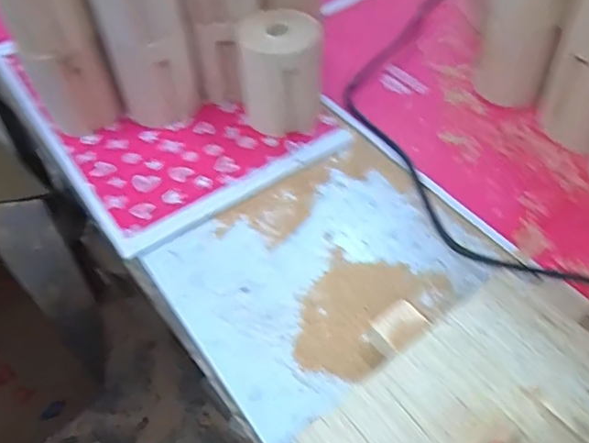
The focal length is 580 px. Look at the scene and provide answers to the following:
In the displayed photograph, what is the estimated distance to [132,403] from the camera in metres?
1.137

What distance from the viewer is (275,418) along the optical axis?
41.3 cm

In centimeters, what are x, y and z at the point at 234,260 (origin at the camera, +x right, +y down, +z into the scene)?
(-5.2, 3.4, 50.7)

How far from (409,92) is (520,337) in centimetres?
32.8

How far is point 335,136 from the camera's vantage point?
1.970 feet

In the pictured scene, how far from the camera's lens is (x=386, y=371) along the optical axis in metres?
0.396

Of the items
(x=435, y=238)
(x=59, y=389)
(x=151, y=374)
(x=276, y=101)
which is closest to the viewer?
(x=435, y=238)

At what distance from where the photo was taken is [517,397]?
379mm

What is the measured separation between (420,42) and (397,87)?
82mm

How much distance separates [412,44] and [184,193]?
33.2cm

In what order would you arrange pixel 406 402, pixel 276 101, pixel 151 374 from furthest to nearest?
pixel 151 374 → pixel 276 101 → pixel 406 402

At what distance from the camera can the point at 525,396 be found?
379 mm

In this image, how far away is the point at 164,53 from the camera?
575 mm

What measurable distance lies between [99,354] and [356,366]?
100.0 centimetres

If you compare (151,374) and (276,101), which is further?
(151,374)

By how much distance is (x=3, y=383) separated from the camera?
36.64 inches

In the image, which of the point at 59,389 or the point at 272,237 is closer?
the point at 272,237

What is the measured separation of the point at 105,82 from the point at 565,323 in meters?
0.493

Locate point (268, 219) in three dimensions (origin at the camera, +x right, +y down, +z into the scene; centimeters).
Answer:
(-2.4, -0.2, 53.2)

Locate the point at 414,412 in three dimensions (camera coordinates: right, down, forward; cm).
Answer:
(7.9, 12.6, 38.1)

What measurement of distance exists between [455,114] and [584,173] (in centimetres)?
14.2

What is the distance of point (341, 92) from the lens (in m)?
0.623

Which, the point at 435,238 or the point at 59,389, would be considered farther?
the point at 59,389
